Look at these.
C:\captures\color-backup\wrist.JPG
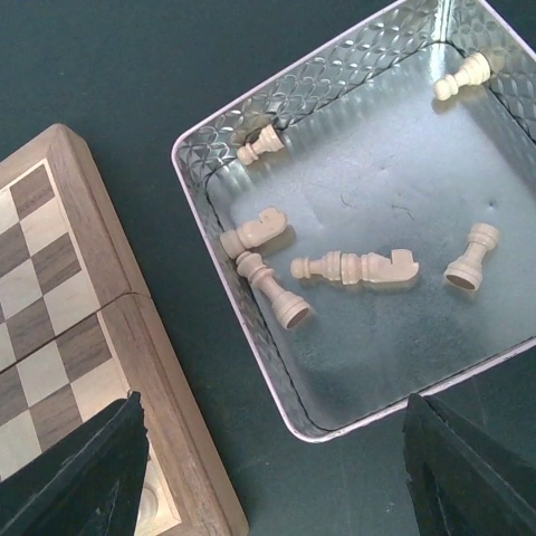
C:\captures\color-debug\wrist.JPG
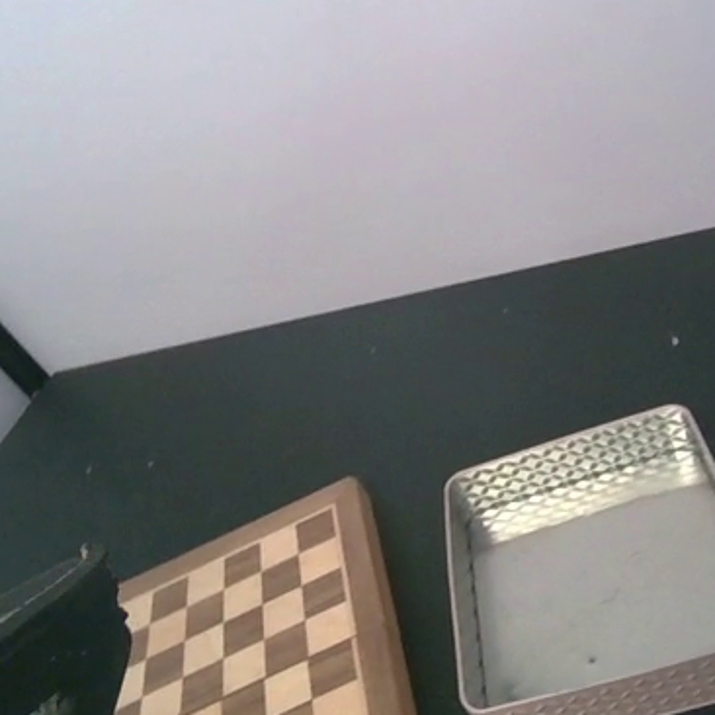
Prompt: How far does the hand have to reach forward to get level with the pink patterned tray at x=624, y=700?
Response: 7.9 inches

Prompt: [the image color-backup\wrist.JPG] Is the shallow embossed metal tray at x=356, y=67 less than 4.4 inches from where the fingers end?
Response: no

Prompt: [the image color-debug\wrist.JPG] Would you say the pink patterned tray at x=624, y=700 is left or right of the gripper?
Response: right

